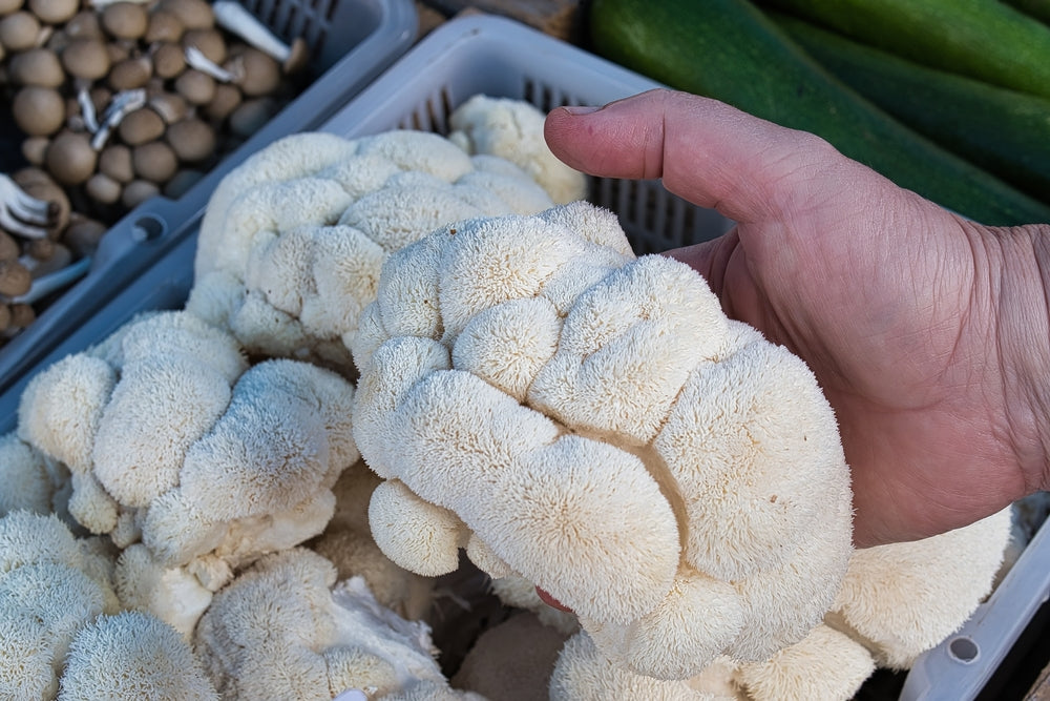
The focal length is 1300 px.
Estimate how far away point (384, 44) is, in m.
0.516
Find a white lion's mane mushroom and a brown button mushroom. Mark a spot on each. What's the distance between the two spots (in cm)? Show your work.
White lion's mane mushroom: pixel (601, 441), depth ≈ 27.5 cm
Brown button mushroom: pixel (45, 193), depth ≈ 51.6 cm
Offset in the image plane ≈ 22.2 cm
Depth offset = 51.6 - 27.5 = 24.1 cm
Distance = √(offset in the image plane² + depth offset²) = √(22.2² + 24.1²) = 32.8 cm
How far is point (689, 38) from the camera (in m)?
0.496
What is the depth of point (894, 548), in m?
0.357
